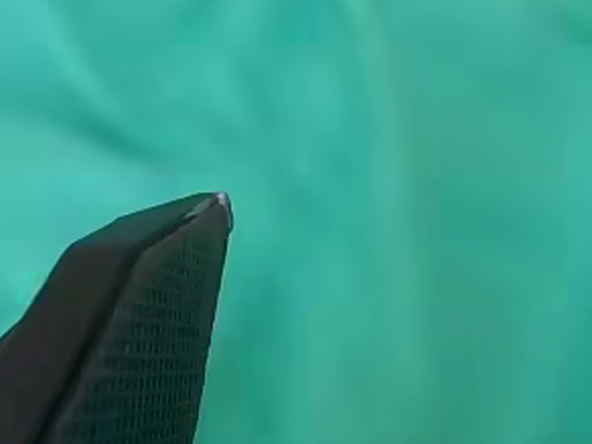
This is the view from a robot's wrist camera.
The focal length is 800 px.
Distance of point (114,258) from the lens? Somewhere near 82 millimetres.
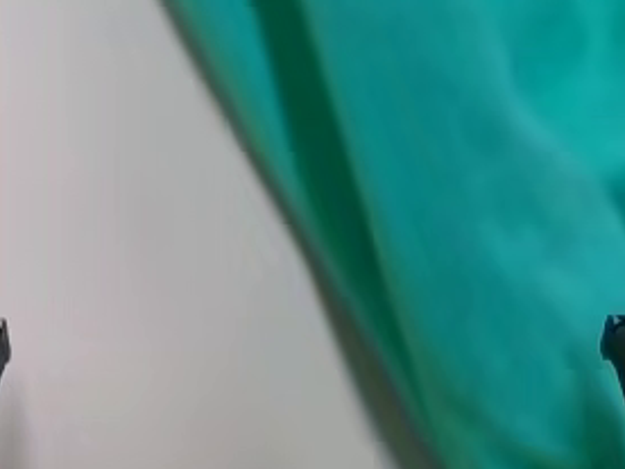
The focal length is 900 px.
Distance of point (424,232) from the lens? Somewhere near 124 millimetres.
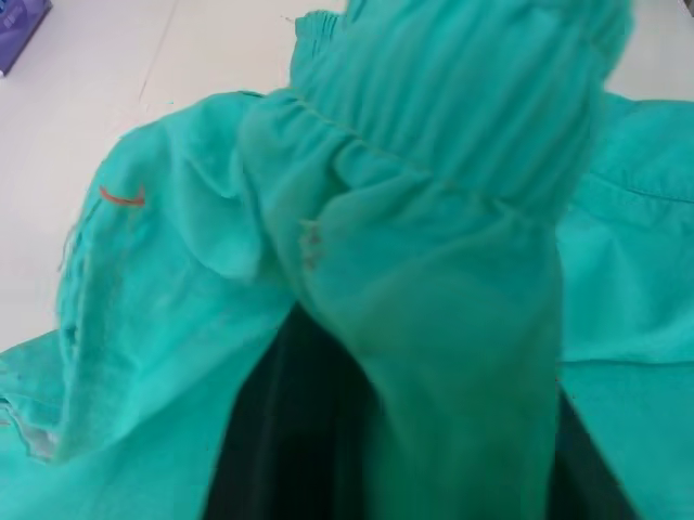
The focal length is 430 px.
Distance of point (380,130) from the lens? Somewhere near 70 millimetres.
